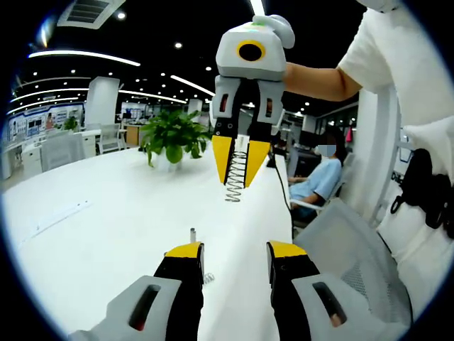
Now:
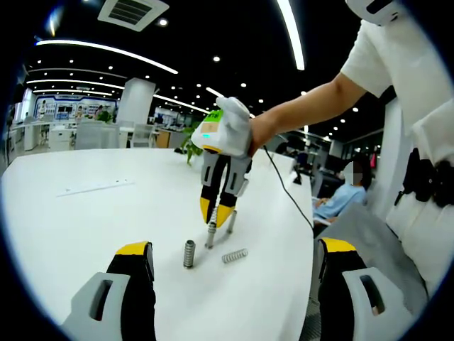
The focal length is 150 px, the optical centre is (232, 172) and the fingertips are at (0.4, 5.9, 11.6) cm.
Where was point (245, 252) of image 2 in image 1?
[210, 275]
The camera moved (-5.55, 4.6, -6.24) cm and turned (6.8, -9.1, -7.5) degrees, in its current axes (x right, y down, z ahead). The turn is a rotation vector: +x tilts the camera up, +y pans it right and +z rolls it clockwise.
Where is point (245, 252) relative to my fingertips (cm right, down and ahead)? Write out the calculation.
In image 1: (210, 275)
Lens distortion: too large to triangulate
Depth ≈ 27.2 cm
Right of the camera ≈ 2.5 cm
Down from the camera ≈ 16.1 cm
From the fingertips = (right, down, depth) − fingertips = (2.5, 16.1, 27.2) − (0.4, 5.9, 11.6) = (2.1, 10.2, 15.6) cm
Would closing now pinch that exact spot? no
